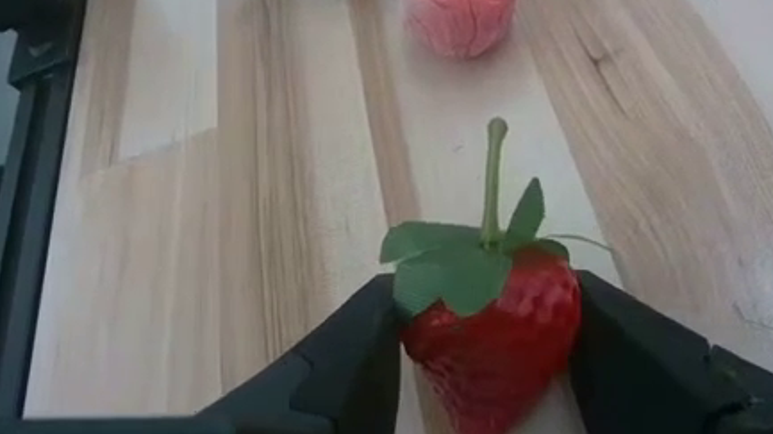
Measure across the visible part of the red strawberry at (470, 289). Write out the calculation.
True size ≈ 2.9 cm
Edges: (403, 317), (567, 250)
Size in the image = sqrt((567 - 403)^2 + (317 - 250)^2) = 177 px
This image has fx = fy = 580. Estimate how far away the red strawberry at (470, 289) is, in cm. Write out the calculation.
Depth = focal length * true size / size in the image = 580 * 2.9 / 177 = 9.5 cm
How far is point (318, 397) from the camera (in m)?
0.06
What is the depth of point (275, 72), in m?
0.17
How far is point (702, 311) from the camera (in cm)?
10.5
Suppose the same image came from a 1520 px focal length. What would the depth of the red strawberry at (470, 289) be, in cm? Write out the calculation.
Depth = focal length * true size / size in the image = 1520 * 2.9 / 177 = 24.9 cm
